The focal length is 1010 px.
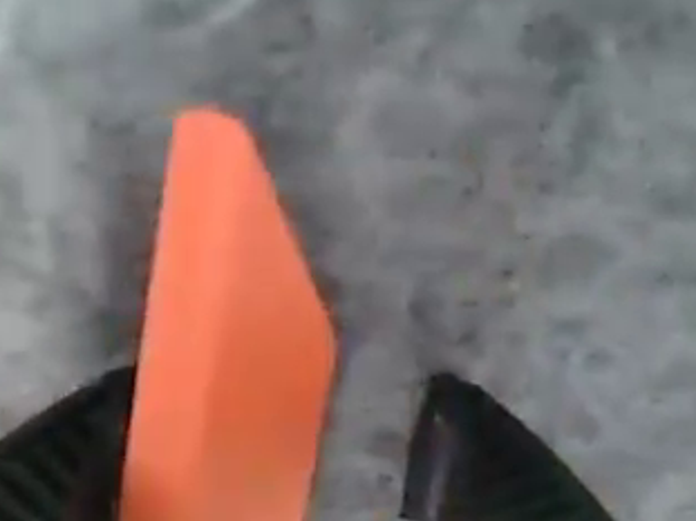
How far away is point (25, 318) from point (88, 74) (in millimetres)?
29

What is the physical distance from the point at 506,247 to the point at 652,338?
2.1 cm

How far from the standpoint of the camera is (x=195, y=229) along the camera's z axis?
0.097m

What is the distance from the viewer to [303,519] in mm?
117

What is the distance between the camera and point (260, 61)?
0.333ft

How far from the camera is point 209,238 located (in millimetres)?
97

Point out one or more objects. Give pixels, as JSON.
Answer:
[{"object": "orange parallelogram", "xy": [220, 381]}]

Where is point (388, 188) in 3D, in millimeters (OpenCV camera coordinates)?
(4, -8, 109)

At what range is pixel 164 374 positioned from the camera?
0.102 m

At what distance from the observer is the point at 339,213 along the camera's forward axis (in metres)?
0.110

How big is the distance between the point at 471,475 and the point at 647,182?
3.6 cm

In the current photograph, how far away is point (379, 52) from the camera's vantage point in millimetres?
103

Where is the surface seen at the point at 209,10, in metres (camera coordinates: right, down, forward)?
(-0.014, -0.025, 0.099)

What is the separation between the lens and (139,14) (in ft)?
0.322
